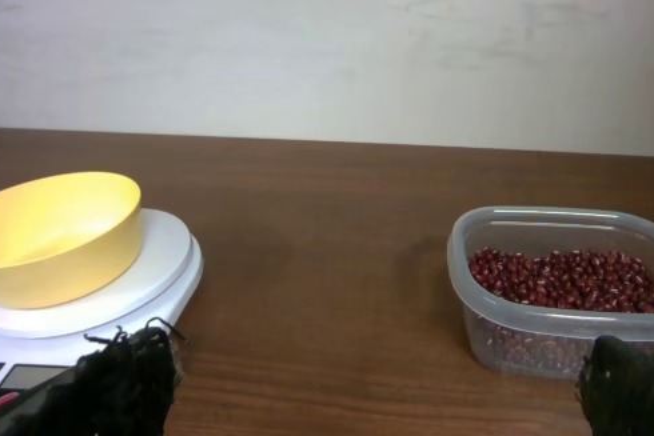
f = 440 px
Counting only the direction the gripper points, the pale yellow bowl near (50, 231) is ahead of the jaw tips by 8.8 in.
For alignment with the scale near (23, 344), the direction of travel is left.
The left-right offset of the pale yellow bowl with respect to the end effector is 10.4 in to the left.
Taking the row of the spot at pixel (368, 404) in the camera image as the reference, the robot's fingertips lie above it.
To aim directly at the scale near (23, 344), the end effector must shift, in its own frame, down.
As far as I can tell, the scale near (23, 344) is 10.7 in from the camera.
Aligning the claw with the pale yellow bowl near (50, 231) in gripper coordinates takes 10.4 in to the left and 3.8 in down.
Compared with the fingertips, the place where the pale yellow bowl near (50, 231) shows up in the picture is higher.
